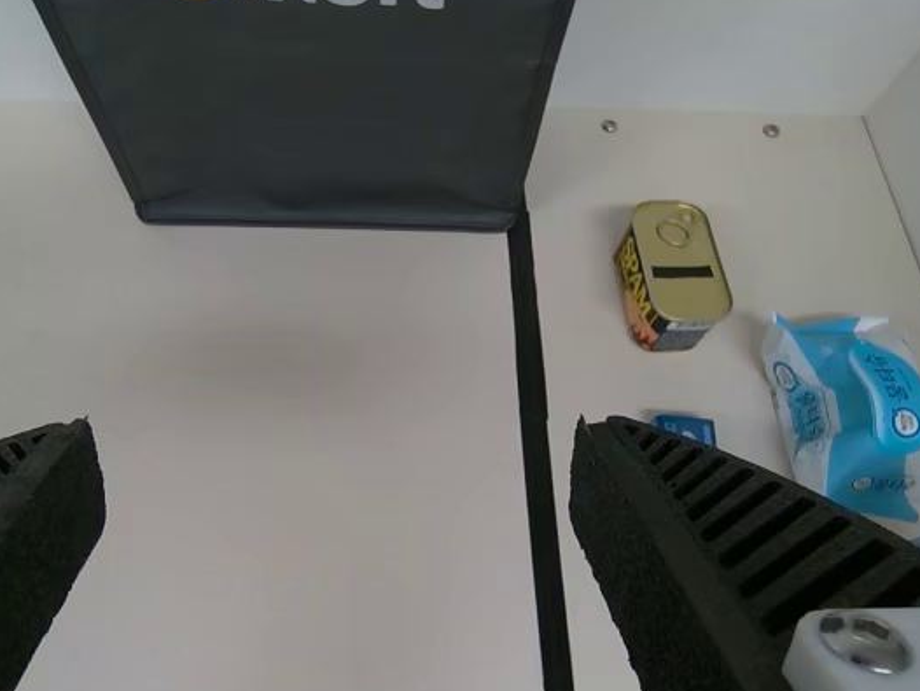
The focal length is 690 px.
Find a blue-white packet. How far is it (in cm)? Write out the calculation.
Pixel: (852, 399)
Edge pixels: (833, 318), (879, 516)
Apparent size = √((879 - 833)² + (516 - 318)²) = 203 px
Physical size ≈ 13.5 cm
Distance = focal length · physical size / apparent size = 690 · 13.5 / 203 = 45.9 cm
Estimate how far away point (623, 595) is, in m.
0.093
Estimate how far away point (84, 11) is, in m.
0.379
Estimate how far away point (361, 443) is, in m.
0.460
